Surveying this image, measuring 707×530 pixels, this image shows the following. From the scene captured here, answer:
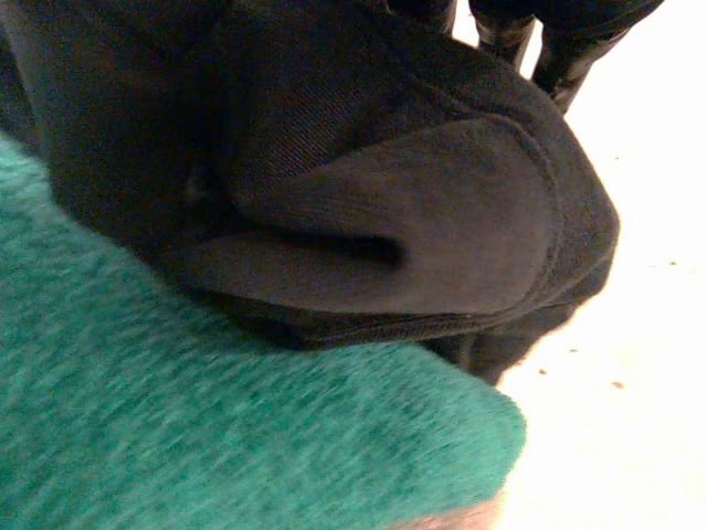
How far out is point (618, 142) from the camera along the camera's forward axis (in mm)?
508

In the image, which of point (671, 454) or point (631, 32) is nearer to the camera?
point (671, 454)

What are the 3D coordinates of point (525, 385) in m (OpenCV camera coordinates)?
(0.193, 0.137, 0.477)

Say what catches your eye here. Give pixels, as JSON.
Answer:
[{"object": "navy cloth", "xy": [387, 221]}, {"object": "teal cloth", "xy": [167, 410]}]

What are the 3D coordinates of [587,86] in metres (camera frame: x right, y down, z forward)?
(0.293, -0.216, 0.532)

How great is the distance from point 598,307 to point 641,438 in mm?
136

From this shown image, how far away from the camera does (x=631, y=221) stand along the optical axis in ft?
1.587

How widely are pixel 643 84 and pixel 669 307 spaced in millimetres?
268

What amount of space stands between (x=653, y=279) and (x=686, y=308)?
0.041 meters

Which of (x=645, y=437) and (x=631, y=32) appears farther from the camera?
(x=631, y=32)

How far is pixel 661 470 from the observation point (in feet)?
1.391

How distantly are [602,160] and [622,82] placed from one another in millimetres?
105

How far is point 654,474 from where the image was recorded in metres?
0.425

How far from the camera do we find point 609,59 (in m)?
0.532

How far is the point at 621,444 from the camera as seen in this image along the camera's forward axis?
1.438ft

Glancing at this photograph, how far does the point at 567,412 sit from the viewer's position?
0.459m

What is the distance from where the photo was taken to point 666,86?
50.7 cm
